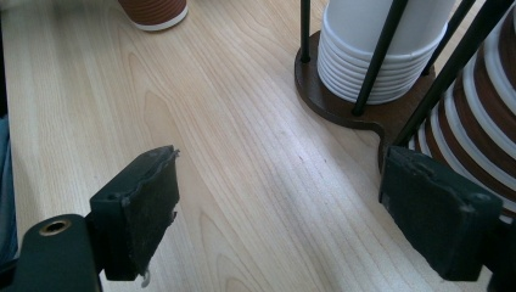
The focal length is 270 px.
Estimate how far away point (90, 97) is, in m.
0.246
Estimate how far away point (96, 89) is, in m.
0.250
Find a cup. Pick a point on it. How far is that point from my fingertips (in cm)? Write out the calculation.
Where the fingertips would meet: at (278, 161), depth ~ 11.2 cm
Cup: at (155, 15), depth ~ 25.9 cm
Forward = object depth - fingertip depth = 25.9 - 11.2 = 14.7 cm
Right of the fingertips ~ -10.9 cm
Down from the fingertips ~ -13.5 cm
Distance = sqrt(forward**2 + right**2 + down**2) = sqrt(14.7**2 + (-10.9)**2 + (-13.5)**2) = 22.7 cm
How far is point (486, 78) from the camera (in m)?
0.097
